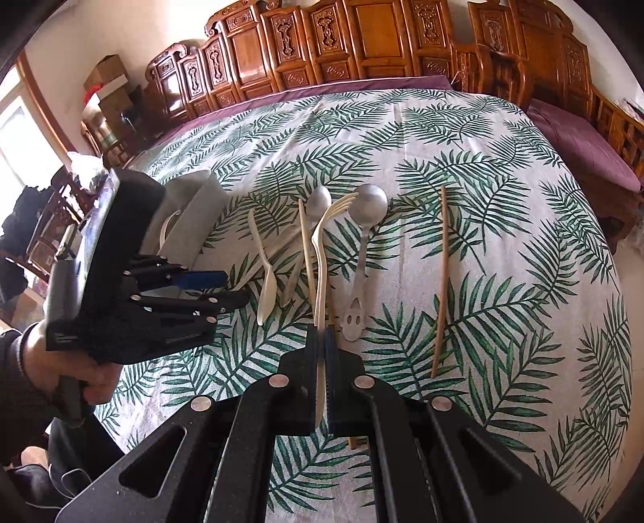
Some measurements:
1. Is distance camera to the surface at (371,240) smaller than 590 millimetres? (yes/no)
yes
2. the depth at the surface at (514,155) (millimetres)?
259
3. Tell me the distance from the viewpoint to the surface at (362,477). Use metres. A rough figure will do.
0.13
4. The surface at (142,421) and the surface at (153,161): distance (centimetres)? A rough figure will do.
81
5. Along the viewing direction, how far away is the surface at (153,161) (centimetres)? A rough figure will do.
65
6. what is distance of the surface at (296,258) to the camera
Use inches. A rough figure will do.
10
